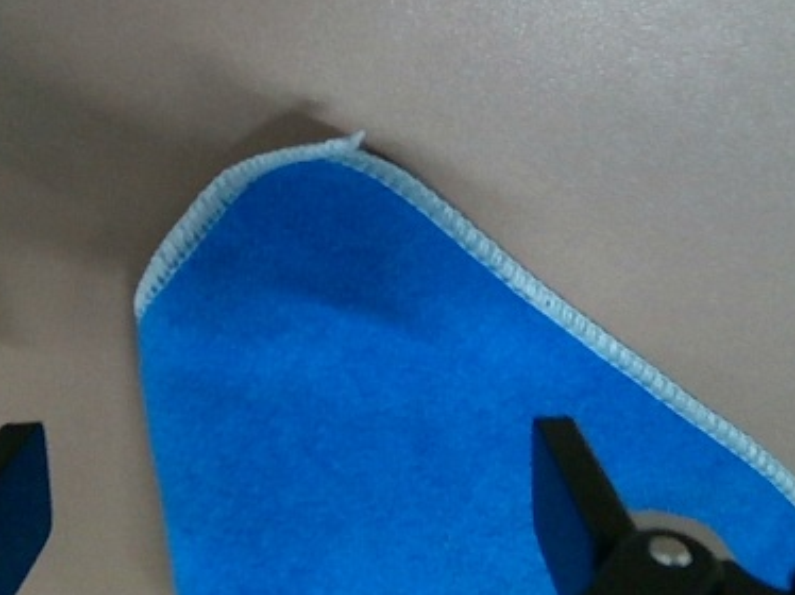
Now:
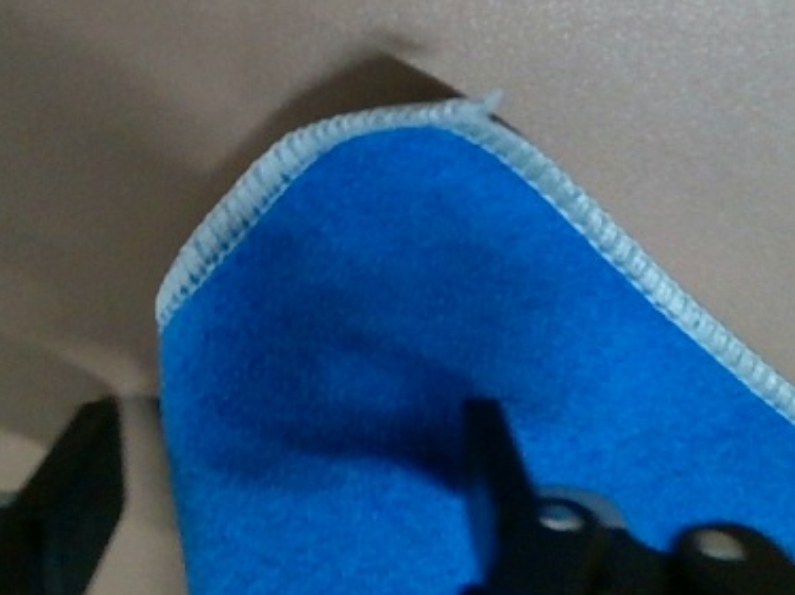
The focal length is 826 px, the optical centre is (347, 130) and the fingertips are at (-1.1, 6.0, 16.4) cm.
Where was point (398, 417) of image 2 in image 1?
[322, 384]
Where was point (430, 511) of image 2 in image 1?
[352, 458]
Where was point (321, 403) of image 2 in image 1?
[261, 372]
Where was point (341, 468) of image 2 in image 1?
[278, 423]
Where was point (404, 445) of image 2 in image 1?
[329, 407]
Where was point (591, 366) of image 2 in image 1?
[471, 341]
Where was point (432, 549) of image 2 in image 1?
[355, 489]
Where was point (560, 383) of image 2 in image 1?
[448, 355]
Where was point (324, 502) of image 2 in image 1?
[265, 449]
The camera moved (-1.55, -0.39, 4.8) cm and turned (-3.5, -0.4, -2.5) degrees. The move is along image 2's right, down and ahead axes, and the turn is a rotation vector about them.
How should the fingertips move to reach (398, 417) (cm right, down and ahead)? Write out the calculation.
Same point in image 1: (322, 384)
Lens distortion: small
Corrected for the turn = (322, 384) rotated by (3.5, 0.4, 2.5) degrees = (318, 329)
Shift in y = 329 - 417 = -88 px
Pixels from centre = 329 - 130 = 199 px
Depth = (focal length × move down - pixels from centre × move ahead) / shift = (826 × (-0.39) - 199 × 4.8) / (-88) = (-322.14 - 955.2) / (-88) = -1277.34 / (-88) = 14.5 cm
Right of the camera = (x - centre x) × depth / focal length = (398 - 347) × 14.5 / 826 = 0.9 cm
Down from the camera = (y - centre y) × depth / focal length = (417 - 130) × 14.5 / 826 = 5.0 cm
From the fingertips = (right, down, depth) - fingertips = (0.9, 5.0, 14.5) - (-1.1, 6.0, 16.4) = (2.0, -1.0, -1.9) cm
Would closing now pinch that exact spot? maybe
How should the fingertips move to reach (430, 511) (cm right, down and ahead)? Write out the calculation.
Same point in image 1: (352, 458)
Lens distortion: small
Corrected for the turn = (352, 458) rotated by (3.5, 0.4, 2.5) degrees = (345, 401)
Shift in y = 401 - 511 = -110 px
Pixels from centre = 401 - 130 = 271 px
Depth = (focal length × move down - pixels from centre × move ahead) / shift = (826 × (-0.39) - 271 × 4.8) / (-110) = (-322.14 - 1300.8) / (-110) = -1622.94 / (-110) = 14.8 cm
Right of the camera = (x - centre x) × depth / focal length = (430 - 347) × 14.8 / 826 = 1.5 cm
Down from the camera = (y - centre y) × depth / focal length = (511 - 130) × 14.8 / 826 = 6.8 cm
From the fingertips = (right, down, depth) - fingertips = (1.5, 6.8, 14.8) - (-1.1, 6.0, 16.4) = (2.6, 0.8, -1.6) cm
Would closing now pinch that exact spot? maybe
